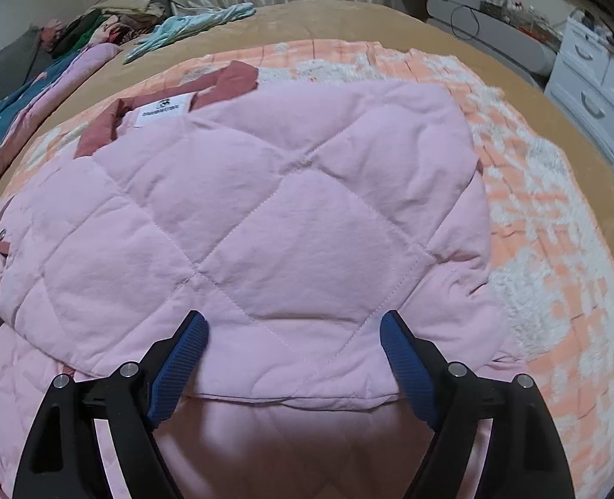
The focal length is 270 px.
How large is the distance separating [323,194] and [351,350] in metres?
0.068

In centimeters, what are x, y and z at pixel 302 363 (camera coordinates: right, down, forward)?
(-0.1, 4.4, 9.6)

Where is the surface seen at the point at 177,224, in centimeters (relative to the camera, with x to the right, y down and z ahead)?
(-6.1, -1.2, 11.5)

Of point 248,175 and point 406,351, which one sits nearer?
point 406,351

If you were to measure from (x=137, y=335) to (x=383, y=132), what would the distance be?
0.506 feet

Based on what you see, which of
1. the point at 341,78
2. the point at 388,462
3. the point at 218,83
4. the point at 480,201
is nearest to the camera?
the point at 388,462

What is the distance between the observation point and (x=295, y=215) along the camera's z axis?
0.376 feet

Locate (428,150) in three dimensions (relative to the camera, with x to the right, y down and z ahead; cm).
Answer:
(6.2, -5.0, 11.8)

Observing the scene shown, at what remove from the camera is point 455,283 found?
105 mm

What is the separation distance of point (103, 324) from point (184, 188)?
7.9cm

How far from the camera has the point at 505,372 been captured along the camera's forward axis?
87 millimetres

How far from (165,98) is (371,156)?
278mm

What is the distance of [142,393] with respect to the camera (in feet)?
0.191

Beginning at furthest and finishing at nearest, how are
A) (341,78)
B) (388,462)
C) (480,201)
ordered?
(341,78), (480,201), (388,462)

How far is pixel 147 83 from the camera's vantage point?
346 millimetres

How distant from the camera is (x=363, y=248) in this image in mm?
110

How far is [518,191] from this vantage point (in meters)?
0.169

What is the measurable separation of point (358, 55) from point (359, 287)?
1.124 feet

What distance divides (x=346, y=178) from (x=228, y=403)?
4.36 inches

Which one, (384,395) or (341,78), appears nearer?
(384,395)

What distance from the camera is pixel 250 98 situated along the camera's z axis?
0.477 ft

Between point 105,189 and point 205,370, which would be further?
point 105,189

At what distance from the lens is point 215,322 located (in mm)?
105
